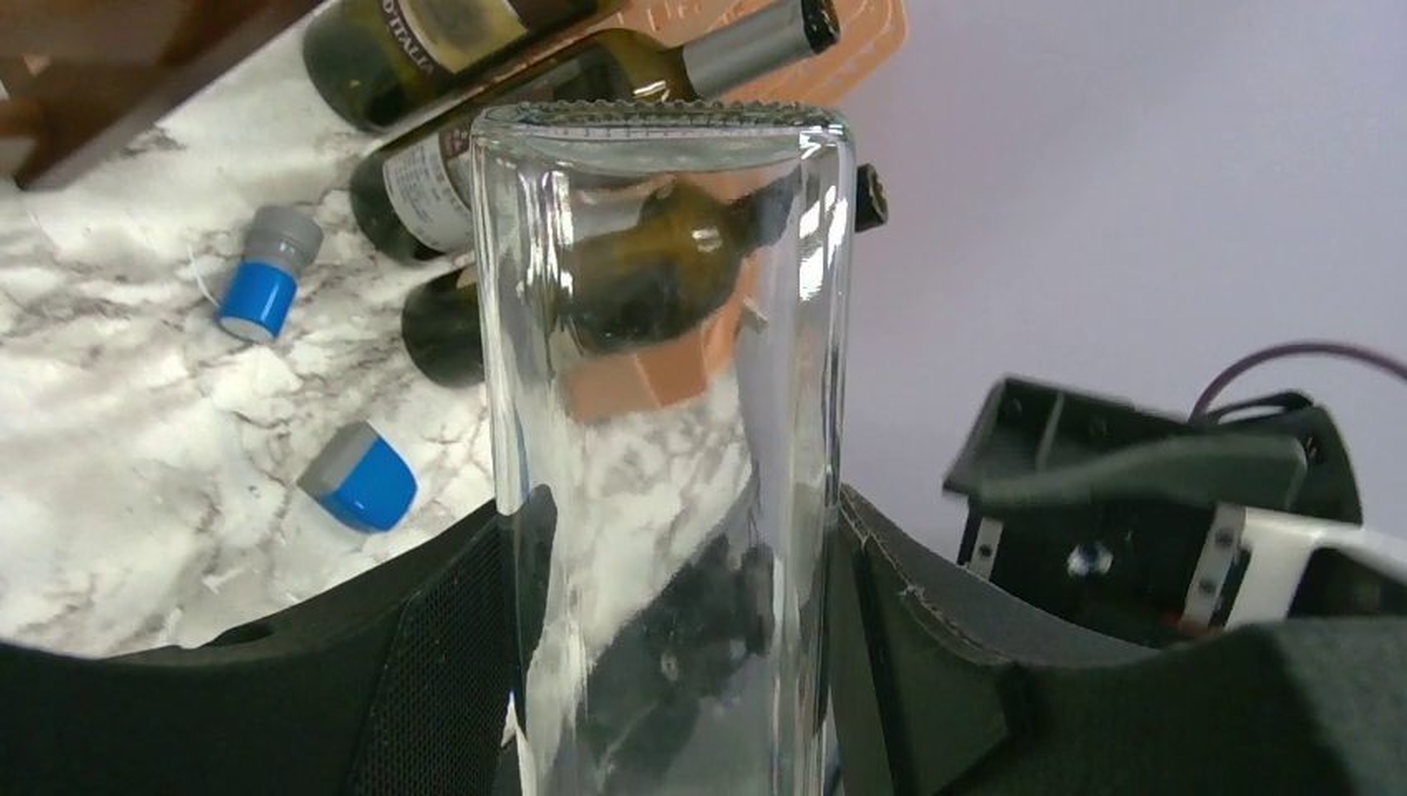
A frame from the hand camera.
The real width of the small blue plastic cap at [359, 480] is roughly 54 mm.
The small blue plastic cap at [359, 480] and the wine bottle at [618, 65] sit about 246 mm from each other.
